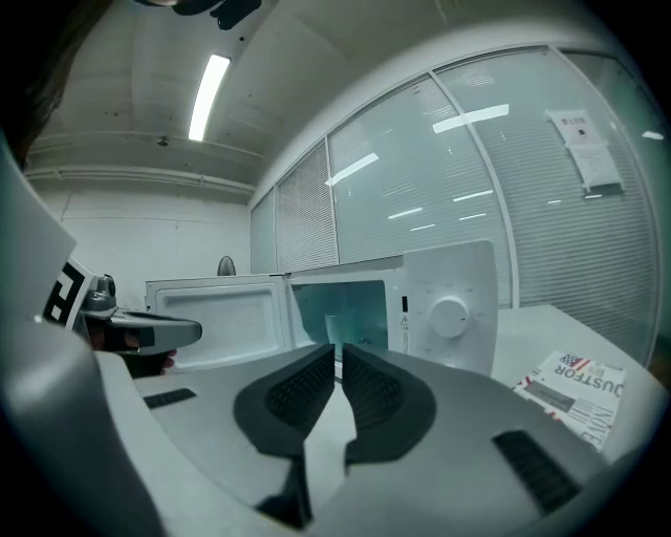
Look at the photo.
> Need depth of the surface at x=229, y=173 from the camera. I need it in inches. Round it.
Maybe 102 in.
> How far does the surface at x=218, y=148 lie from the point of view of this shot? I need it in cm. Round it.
Somewhere near 197 cm.
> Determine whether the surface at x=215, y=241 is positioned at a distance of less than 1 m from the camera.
No.
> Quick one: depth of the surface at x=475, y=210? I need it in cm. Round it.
It's roughly 61 cm from the lens.
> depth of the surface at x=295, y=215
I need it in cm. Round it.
Roughly 168 cm.
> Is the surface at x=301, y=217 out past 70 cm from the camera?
Yes.
